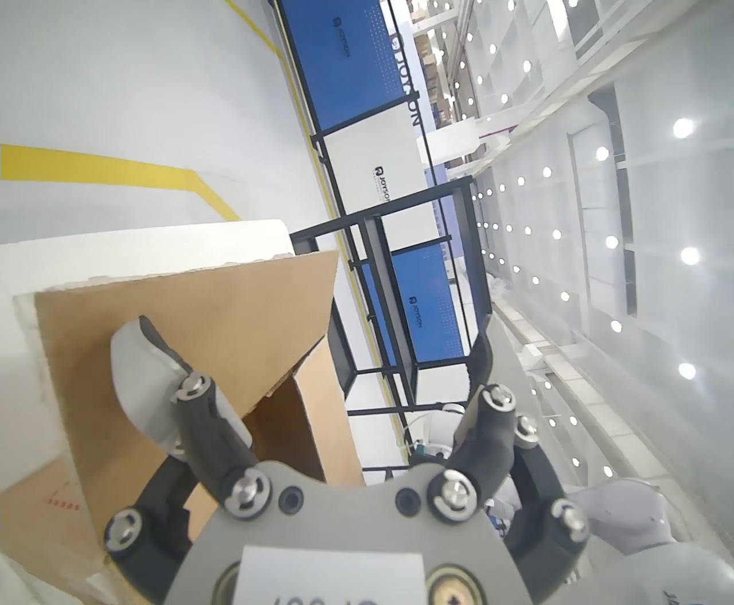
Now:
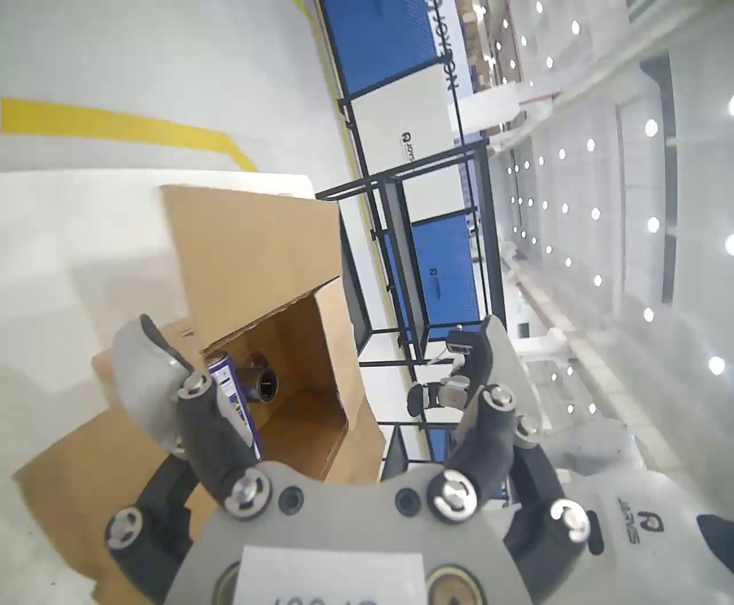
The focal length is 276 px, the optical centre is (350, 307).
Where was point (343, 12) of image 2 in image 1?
[311, 53]
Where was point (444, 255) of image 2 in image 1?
[421, 282]
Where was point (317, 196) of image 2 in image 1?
[294, 237]
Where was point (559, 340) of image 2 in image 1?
[535, 355]
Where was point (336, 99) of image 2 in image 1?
[309, 136]
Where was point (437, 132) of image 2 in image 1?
[408, 166]
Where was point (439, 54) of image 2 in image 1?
[404, 93]
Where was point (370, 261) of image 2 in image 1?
[349, 291]
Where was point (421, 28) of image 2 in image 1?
[387, 69]
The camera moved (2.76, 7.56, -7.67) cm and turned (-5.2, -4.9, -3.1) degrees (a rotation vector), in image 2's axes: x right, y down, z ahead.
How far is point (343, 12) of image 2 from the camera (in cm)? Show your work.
In image 1: (311, 53)
Lens distortion: too large to triangulate
Estimated depth ≈ 249.1 cm
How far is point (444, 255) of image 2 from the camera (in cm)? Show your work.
In image 1: (421, 282)
Lens distortion: small
With the camera's turn undone = (421, 282) rotated by (5.2, 4.9, 3.1) degrees = (450, 260)
Parallax in x = 450 − 444 = 6 px, too small to triangulate
Estimated depth ≈ 298.5 cm
